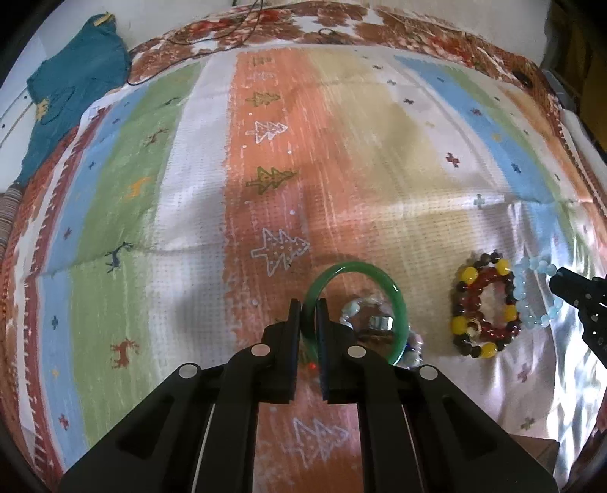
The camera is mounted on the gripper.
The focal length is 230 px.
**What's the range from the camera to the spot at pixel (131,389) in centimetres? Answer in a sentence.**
The distance between the camera and the spot at pixel (131,389) comes out to 11.6 centimetres.

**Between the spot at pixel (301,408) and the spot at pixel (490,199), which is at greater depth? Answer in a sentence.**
Of the spot at pixel (301,408) and the spot at pixel (490,199), the more remote from the camera is the spot at pixel (490,199).

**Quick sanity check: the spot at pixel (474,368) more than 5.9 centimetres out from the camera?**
Yes

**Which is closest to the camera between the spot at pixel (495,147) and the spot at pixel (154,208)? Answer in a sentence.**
Weighing the spot at pixel (495,147) against the spot at pixel (154,208) for camera distance, the nearer is the spot at pixel (154,208).

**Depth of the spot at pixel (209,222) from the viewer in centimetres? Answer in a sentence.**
From the viewpoint of this photo, the spot at pixel (209,222) is 17.2 centimetres away.

